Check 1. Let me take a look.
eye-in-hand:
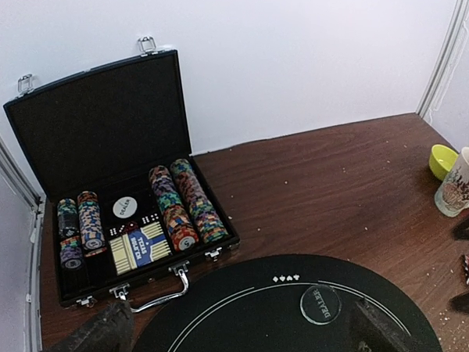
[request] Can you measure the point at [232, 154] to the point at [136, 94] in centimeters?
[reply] 24.2 centimeters
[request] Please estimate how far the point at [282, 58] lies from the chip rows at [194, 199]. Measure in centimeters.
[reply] 31.9 centimeters
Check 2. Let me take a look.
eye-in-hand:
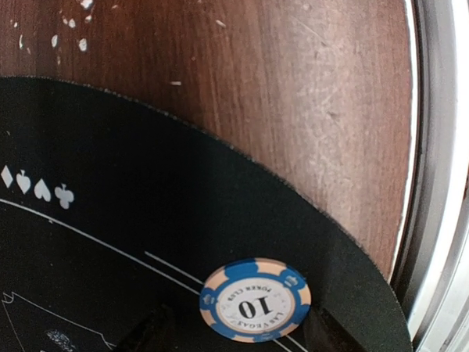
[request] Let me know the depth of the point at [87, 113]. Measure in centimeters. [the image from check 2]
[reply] 7.2 centimeters
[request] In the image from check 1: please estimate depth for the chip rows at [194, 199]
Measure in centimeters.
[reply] 42.1 centimeters
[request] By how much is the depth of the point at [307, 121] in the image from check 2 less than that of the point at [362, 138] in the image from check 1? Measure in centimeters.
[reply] 55.0 centimeters
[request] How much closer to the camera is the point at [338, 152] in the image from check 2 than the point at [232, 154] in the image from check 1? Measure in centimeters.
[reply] 48.8 centimeters
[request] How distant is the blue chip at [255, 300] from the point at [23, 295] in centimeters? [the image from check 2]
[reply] 12.0 centimeters
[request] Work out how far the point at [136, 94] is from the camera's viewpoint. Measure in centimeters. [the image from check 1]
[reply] 40.0 centimeters
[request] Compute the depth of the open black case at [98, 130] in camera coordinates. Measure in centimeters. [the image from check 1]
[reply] 39.9 centimeters
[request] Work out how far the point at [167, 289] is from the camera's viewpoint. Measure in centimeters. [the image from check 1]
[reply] 35.6 centimeters
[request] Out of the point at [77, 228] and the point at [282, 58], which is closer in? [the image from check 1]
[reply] the point at [77, 228]
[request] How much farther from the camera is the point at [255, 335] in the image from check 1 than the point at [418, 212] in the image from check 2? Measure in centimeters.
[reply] 22.3 centimeters
